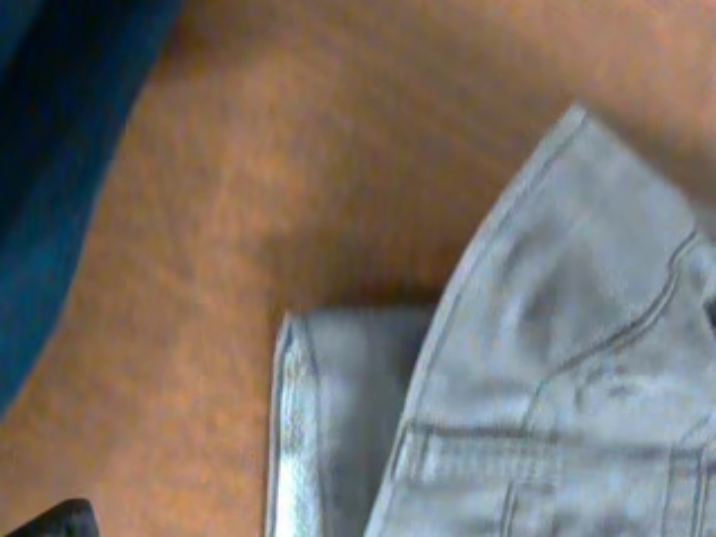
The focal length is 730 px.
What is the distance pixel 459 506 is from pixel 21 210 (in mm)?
112

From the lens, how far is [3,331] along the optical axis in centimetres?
15.4

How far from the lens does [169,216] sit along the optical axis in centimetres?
19.2

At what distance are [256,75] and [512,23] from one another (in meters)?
0.079

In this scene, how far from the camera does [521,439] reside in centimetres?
16.2

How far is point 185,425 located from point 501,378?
81 mm

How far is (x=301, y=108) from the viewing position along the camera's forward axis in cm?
20.2

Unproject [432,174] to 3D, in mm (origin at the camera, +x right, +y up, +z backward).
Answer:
(22, 27, -208)

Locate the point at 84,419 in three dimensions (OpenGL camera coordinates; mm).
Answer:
(-66, -37, -182)

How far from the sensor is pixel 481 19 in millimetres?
217

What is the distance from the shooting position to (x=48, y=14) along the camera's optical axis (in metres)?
0.161

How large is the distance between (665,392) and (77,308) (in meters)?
0.143

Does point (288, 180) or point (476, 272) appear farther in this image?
point (288, 180)

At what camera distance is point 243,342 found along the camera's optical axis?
0.192 metres

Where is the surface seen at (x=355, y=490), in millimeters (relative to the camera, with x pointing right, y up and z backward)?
(0, -50, -165)

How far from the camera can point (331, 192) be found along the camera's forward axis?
0.660 feet

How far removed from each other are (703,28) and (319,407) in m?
0.176

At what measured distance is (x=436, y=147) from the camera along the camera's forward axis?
0.209 meters

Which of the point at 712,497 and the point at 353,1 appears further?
the point at 353,1

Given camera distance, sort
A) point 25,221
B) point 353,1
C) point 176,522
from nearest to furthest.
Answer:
point 25,221
point 176,522
point 353,1

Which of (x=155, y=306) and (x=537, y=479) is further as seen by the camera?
(x=155, y=306)

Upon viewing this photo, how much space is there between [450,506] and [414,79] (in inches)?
4.66

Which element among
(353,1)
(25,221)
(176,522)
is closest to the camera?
(25,221)
